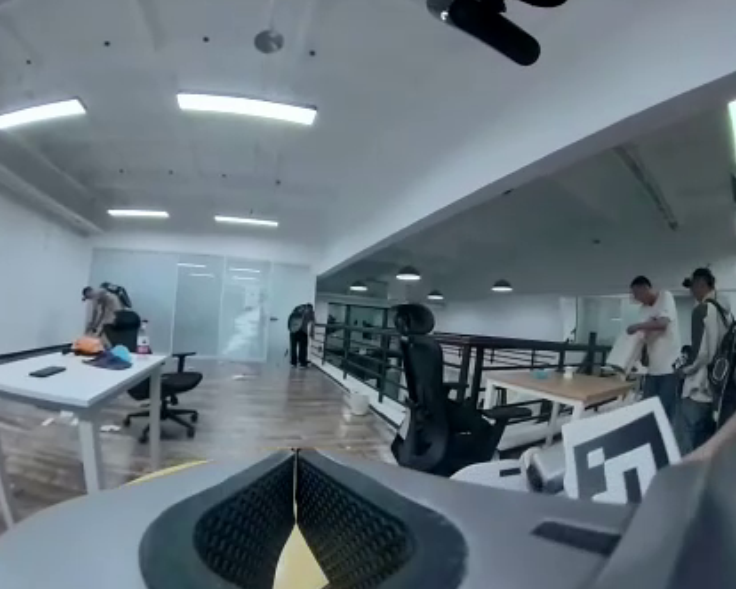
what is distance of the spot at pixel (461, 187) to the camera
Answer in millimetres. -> 2292mm.
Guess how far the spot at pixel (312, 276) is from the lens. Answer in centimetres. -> 614.9cm.
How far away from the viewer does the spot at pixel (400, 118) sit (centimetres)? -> 326.7cm.
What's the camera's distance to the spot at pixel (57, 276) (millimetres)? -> 2962mm.
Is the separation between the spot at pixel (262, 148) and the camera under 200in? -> Yes.
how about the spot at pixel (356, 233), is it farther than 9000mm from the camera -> No.
